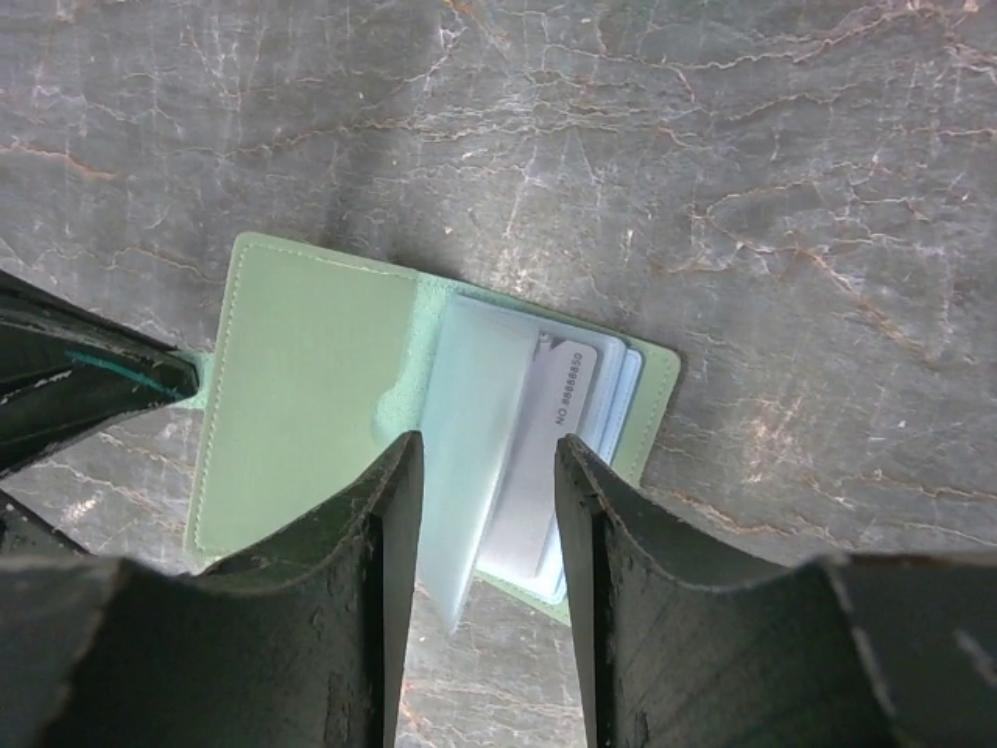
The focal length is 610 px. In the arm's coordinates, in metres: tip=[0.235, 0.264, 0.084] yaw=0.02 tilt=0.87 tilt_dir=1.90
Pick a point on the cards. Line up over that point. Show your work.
Cards: pixel (574, 409)
Where the gripper would land: (550, 415)
Gap right in the picture ≈ 0.007 m
Gap up in the picture ≈ 0.002 m
Picture right, in the arm's axes = (cos(yaw), sin(yaw)) = (cos(0.02), sin(0.02)) = (1.000, 0.020)
Picture up, in the arm's axes = (-sin(yaw), cos(yaw)) = (-0.020, 1.000)
Move = gap right · picture right + gap up · picture up = 0.007 · (1.000, 0.020) + 0.002 · (-0.020, 1.000) = (0.007, 0.002) m
New position = tip + move = (0.235, 0.264) + (0.007, 0.002) = (0.242, 0.266) m
Distance to move = √(0.007² + 0.002²) = 0.007 m
Lined up already (within 0.02 m)? 0.007 < 0.02, so yes
